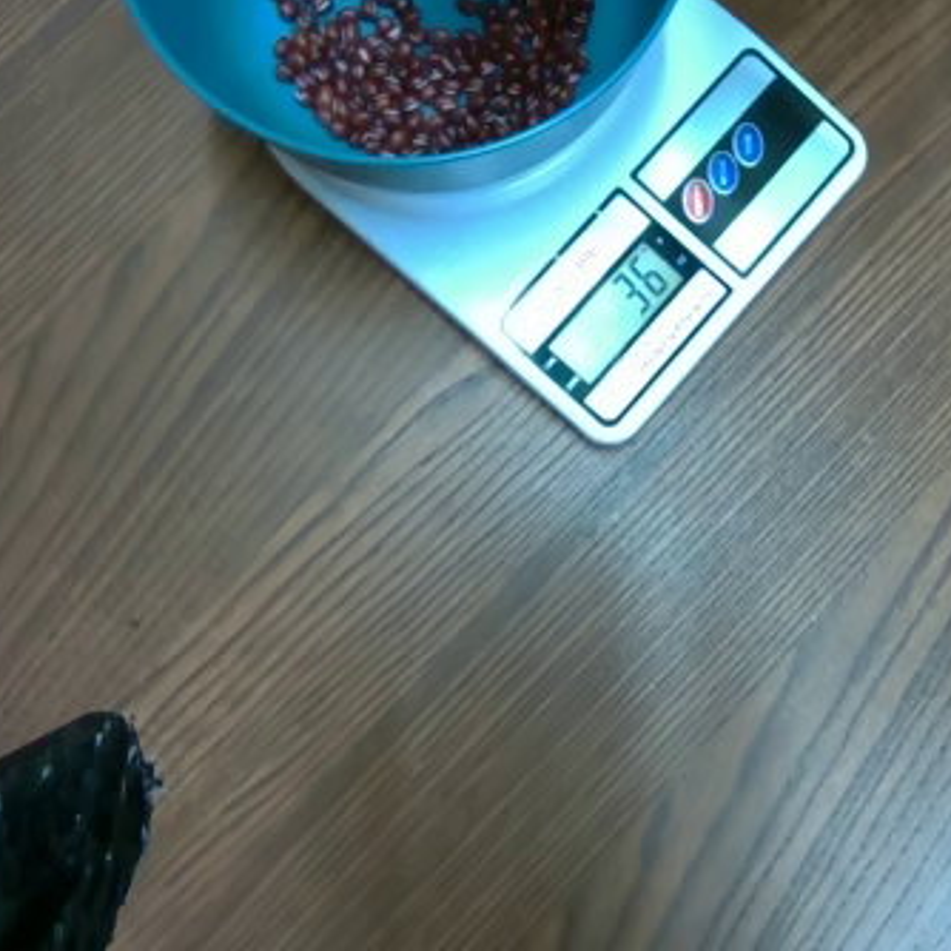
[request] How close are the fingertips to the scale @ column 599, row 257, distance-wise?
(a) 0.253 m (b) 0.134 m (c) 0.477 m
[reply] (a)
